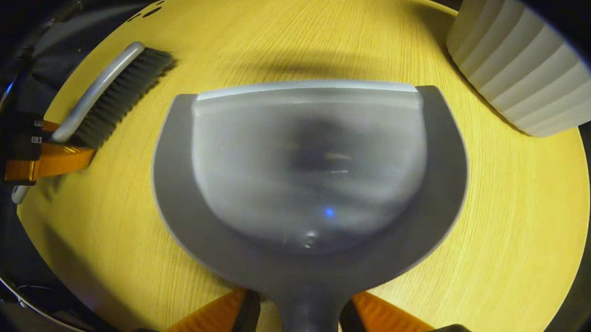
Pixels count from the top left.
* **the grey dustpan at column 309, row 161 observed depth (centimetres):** 15.3
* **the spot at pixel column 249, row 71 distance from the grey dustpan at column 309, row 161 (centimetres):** 11.9
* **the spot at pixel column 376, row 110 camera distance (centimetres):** 15.7
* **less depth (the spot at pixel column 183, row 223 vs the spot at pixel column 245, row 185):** spot at pixel column 183, row 223
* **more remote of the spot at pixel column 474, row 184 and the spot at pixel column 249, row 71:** spot at pixel column 249, row 71
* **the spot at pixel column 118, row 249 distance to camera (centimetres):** 15.1
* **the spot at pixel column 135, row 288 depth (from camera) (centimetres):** 14.0
